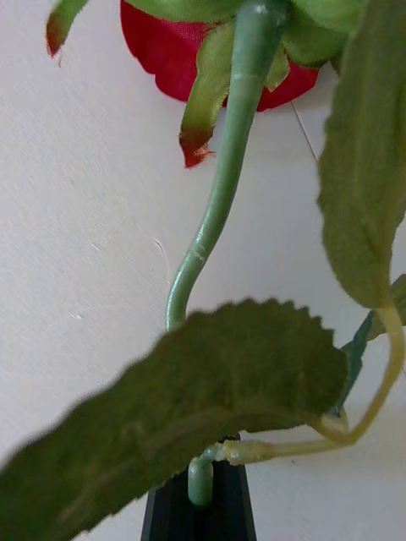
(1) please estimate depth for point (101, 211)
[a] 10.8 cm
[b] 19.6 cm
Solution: a
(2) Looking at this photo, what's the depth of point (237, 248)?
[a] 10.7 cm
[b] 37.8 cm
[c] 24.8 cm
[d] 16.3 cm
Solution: a
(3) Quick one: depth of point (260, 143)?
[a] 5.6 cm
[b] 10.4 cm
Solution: b
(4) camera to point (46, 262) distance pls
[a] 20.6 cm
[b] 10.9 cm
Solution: b
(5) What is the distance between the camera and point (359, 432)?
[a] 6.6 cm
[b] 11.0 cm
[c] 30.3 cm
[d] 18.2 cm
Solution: b
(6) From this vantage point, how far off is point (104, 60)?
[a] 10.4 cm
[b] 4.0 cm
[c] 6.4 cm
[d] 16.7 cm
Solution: a
